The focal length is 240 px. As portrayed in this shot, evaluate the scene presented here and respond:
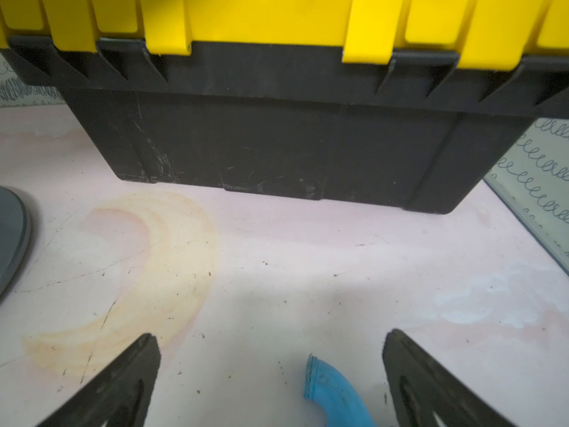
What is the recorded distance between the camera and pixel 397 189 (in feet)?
0.697

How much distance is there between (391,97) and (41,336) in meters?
0.264

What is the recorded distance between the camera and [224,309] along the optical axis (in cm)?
16.9

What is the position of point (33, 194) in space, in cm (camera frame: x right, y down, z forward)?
(-25.8, -1.9, 22.8)

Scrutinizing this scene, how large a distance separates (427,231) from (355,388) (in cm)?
14.1

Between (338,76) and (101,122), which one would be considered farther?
(101,122)

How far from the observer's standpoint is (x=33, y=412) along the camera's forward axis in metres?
0.127

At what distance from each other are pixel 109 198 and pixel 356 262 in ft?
0.795

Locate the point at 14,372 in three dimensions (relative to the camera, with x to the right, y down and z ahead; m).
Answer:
(-0.167, 0.092, 0.137)

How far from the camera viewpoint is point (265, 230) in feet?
0.702

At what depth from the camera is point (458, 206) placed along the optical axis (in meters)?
0.245

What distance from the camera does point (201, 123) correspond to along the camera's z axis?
174 millimetres

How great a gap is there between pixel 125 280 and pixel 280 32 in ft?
0.619

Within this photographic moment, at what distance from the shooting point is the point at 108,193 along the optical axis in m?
0.232

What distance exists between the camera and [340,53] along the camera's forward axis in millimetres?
124

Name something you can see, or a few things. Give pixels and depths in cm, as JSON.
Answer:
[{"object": "toolbox", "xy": [281, 140], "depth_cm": 18.0}]

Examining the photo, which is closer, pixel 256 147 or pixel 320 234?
pixel 256 147

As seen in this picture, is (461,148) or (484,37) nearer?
(484,37)
